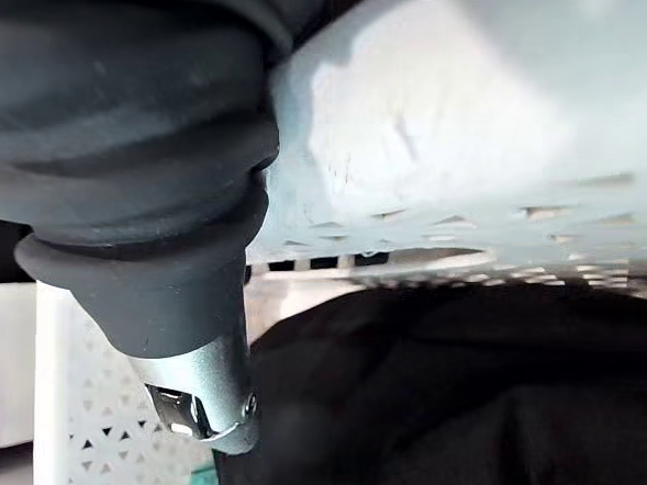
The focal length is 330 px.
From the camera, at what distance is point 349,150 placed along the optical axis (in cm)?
6.6

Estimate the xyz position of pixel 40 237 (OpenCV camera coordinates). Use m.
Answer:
(-0.046, -0.001, 0.054)

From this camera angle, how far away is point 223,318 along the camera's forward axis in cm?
6.7

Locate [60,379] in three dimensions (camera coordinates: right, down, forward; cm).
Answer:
(-12.4, 6.5, 15.3)

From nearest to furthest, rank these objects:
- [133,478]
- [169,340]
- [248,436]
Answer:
1. [169,340]
2. [248,436]
3. [133,478]

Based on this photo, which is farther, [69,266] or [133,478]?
[133,478]

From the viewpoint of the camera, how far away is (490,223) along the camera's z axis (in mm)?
75

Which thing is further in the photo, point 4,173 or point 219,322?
point 219,322

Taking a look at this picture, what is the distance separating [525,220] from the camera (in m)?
0.072

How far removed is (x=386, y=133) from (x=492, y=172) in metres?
0.020

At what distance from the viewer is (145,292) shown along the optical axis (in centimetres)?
5.7

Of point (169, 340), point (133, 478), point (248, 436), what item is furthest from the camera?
point (133, 478)

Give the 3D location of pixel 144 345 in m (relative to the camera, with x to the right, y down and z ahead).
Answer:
(-0.035, 0.020, 0.065)

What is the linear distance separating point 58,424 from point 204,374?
13.7 cm

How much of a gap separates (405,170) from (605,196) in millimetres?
35

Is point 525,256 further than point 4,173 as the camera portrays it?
Yes

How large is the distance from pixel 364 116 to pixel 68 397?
185 millimetres

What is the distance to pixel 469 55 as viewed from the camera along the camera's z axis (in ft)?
0.160

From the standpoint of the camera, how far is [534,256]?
0.104 meters

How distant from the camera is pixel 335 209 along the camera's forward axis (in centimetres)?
7.6

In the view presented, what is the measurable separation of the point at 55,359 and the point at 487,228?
0.189m

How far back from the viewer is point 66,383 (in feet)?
0.506

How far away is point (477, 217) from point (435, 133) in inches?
0.94
